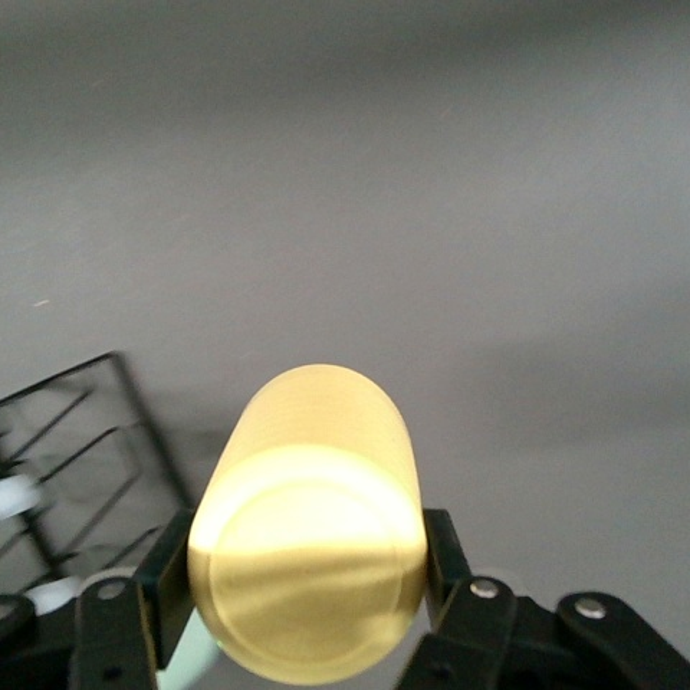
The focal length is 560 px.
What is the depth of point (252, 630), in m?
0.139
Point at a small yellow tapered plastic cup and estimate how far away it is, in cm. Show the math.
Position in the image: (306, 554)
Endpoints: (193, 524), (421, 524)
Size in pixels = 421 - 193 = 228 px
Real size ≈ 5.7 cm
Distance = focal length × real size / size in pixels = 560 × 5.7 / 228 = 14.0 cm
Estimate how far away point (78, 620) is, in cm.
10.4
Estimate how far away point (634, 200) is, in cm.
38.9
